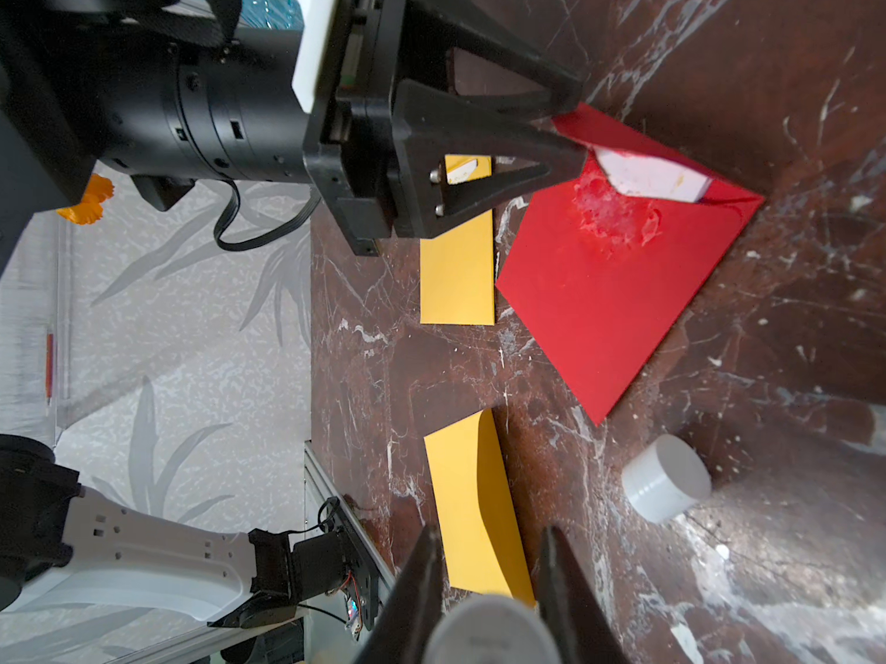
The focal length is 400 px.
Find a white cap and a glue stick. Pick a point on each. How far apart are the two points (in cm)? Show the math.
White cap: at (665, 479), depth ~ 14.0 cm
Glue stick: at (487, 632), depth ~ 6.3 cm
Gap across the image ~ 6.4 cm
Depth gap = 14.0 - 6.3 = 7.7 cm
Total distance = sqrt(gap across the image**2 + depth gap**2) = sqrt(6.4**2 + 7.7**2) = 10.0 cm
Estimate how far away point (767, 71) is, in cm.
13.4
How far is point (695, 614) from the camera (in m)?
0.16
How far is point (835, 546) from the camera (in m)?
0.12
